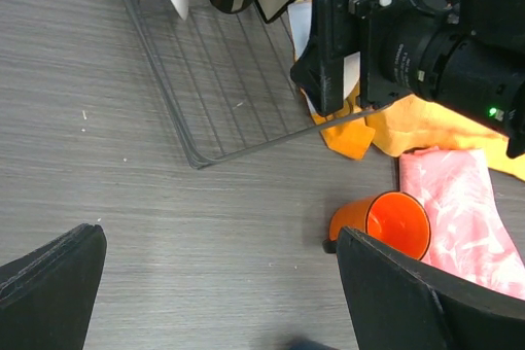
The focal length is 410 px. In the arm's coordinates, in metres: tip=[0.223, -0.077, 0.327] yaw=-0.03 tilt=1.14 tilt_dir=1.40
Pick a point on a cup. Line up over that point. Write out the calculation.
Cup: pixel (394, 218)
Where the gripper would land: (137, 267)
Offset right in the picture ≈ 0.306 m
Offset up in the picture ≈ 0.060 m
Picture right, in the arm's axes = (cos(yaw), sin(yaw)) = (cos(-0.03), sin(-0.03)) = (1.000, -0.030)
Picture up, in the arm's axes = (-sin(yaw), cos(yaw)) = (0.030, 1.000)
Move = offset right · picture right + offset up · picture up = 0.306 · (1.000, -0.030) + 0.060 · (0.030, 1.000) = (0.308, 0.051) m
Goal = tip + move = (0.223, -0.077) + (0.308, 0.051) = (0.531, -0.026) m
Distance to move = √(0.308² + 0.051²) = 0.312 m
Lined up before the move (within 0.02 m)? 0.312 ≥ 0.02, so no
